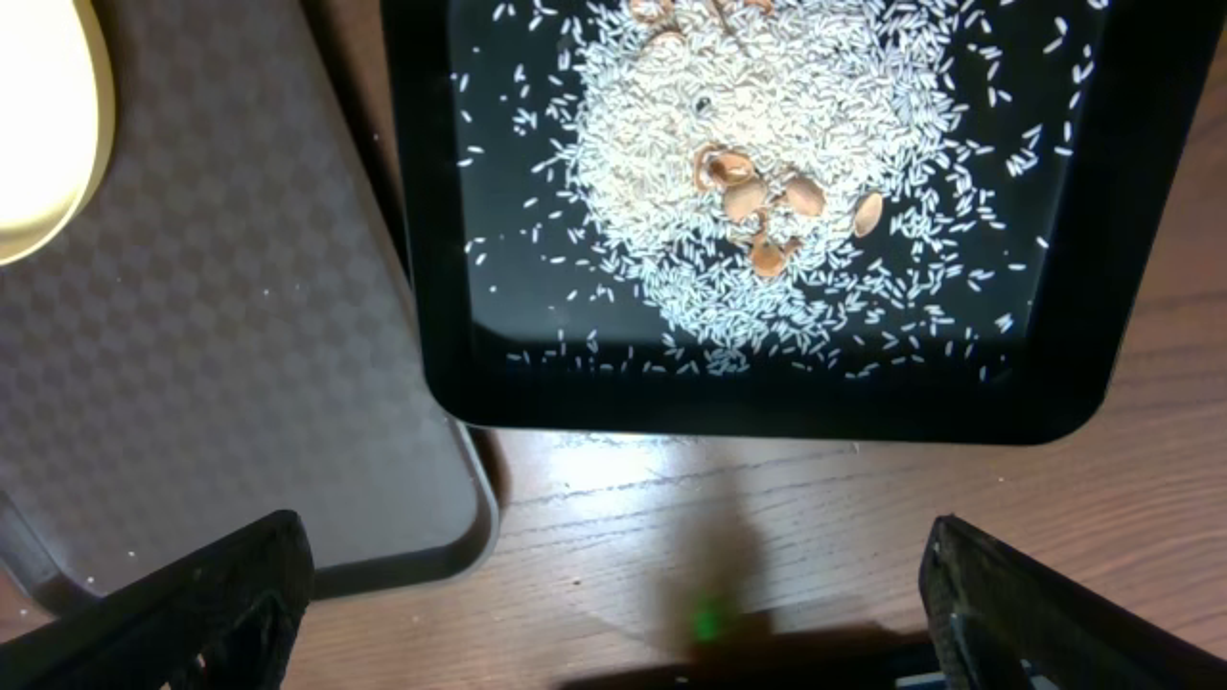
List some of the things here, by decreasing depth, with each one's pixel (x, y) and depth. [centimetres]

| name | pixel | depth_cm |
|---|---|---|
| gray tray | [223, 340] | 30.6 |
| black tray | [501, 345] | 29.4 |
| brown nut shell | [767, 259] | 26.7 |
| brown nut shell | [742, 200] | 25.8 |
| brown nut shell | [869, 211] | 25.6 |
| brown nut shell | [804, 196] | 25.5 |
| brown nut shell | [727, 169] | 25.4 |

